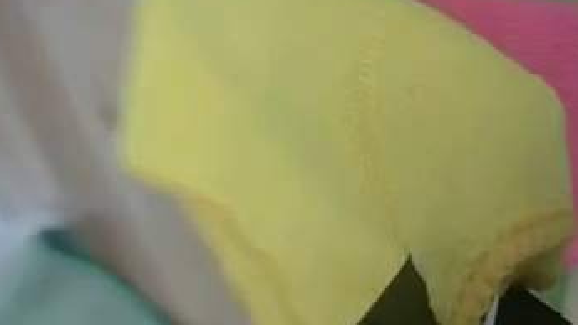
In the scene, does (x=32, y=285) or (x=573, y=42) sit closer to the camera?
(x=573, y=42)

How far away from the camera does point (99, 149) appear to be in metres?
0.337

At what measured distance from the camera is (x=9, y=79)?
1.153 ft

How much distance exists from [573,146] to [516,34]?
0.152 feet

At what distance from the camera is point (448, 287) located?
0.084 meters

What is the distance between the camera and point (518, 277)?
85mm

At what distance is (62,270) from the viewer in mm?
342

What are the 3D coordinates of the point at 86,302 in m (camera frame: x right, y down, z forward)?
(-0.117, 0.083, 0.346)

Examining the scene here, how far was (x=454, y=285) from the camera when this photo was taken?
0.084 m

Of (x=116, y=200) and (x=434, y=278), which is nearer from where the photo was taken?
(x=434, y=278)

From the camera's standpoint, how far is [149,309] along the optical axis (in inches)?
13.48

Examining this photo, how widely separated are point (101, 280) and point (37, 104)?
0.358 feet

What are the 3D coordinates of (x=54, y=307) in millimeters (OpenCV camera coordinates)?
(-136, 86, 348)

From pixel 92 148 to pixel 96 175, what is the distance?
0.016 m

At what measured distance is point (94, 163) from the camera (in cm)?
34.0

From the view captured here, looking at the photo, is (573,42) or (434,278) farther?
(573,42)

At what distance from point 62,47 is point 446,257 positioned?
0.296 metres

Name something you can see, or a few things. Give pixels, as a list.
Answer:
- yellow towel (335,139)
